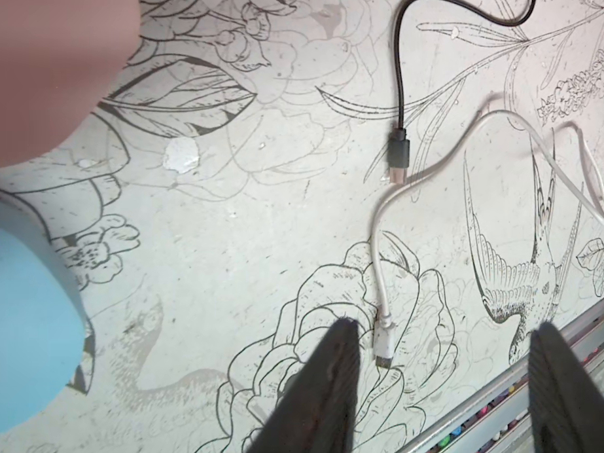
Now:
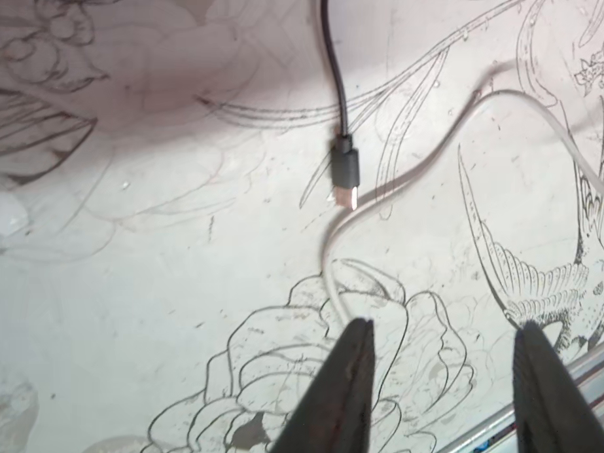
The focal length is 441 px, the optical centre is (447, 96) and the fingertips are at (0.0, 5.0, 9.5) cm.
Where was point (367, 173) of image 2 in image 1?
[412, 159]
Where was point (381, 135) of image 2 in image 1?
[420, 135]
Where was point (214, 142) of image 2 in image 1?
[321, 122]
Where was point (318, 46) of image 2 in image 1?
[391, 63]
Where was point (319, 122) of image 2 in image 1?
[384, 118]
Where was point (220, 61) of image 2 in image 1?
[335, 65]
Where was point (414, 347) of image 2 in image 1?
[420, 320]
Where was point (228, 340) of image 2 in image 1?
[299, 289]
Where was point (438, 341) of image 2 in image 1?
[436, 317]
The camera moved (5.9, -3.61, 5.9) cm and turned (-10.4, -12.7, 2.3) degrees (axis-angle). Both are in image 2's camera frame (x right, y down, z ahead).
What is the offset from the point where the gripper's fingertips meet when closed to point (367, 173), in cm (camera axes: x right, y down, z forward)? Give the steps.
Match in image 1: (412, 159)
Lens distortion: small
Corrected for the turn = (412, 159) rotated by (10.4, 12.7, -2.3) degrees = (511, 78)
Shift in x = 511 - 367 = 144 px
Pixels from centre = 511 - 447 = 64 px
Depth = (focal length · move right - pixels from centre · move ahead) / shift = (441 · 5.9 - 64 · 5.9) / 144 = (2601.9 - 377.6) / 144 = 2224.3 / 144 = 15.4 cm
Right of the camera ≈ -2.8 cm
Down from the camera ≈ 2.5 cm
Offset = (right, down, depth) - fingertips = (-2.8, 2.5, 15.4) - (0.0, 5.0, 9.5) = (-2.8, -2.5, 5.9) cm
Is that point where the fingertips would close? no
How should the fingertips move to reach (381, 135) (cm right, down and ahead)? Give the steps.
Match in image 1: (420, 135)
Lens distortion: small
Corrected for the turn = (420, 135) rotated by (10.4, 12.7, -2.3) degrees = (519, 53)
Shift in x = 519 - 381 = 138 px
Pixels from centre = 519 - 447 = 72 px
Depth = (focal length · move right - pixels from centre · move ahead) / shift = (441 · 5.9 - 72 · 5.9) / 138 = (2601.9 - 424.8) / 138 = 2177.1 / 138 = 15.8 cm
Right of the camera = (x - centre x) · depth / focal length = (381 - 447) · 15.8 / 441 = -2.4 cm
Down from the camera = (y - centre y) · depth / focal length = (135 - 96) · 15.8 / 441 = 1.4 cm
Offset = (right, down, depth) - fingertips = (-2.4, 1.4, 15.8) - (0.0, 5.0, 9.5) = (-2.4, -3.6, 6.3) cm
Is that point where the fingertips would close? no
